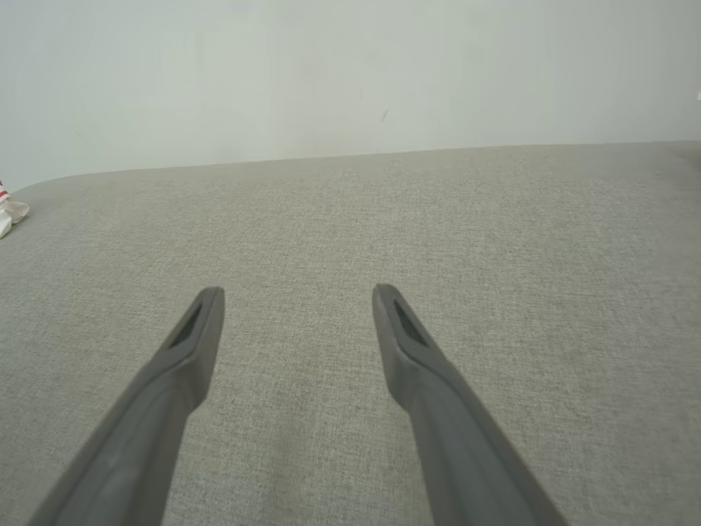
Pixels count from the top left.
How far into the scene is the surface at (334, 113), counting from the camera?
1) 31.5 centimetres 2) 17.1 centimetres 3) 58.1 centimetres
3) 58.1 centimetres
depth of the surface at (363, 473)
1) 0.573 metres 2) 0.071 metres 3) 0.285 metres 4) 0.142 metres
4) 0.142 metres
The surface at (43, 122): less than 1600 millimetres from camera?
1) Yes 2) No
1) Yes
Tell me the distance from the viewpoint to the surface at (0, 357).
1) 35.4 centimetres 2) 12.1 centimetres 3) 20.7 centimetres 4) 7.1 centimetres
3) 20.7 centimetres
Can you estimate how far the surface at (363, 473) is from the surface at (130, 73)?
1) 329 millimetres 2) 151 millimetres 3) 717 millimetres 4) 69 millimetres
3) 717 millimetres
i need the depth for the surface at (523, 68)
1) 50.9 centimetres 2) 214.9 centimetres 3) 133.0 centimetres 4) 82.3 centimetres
1) 50.9 centimetres
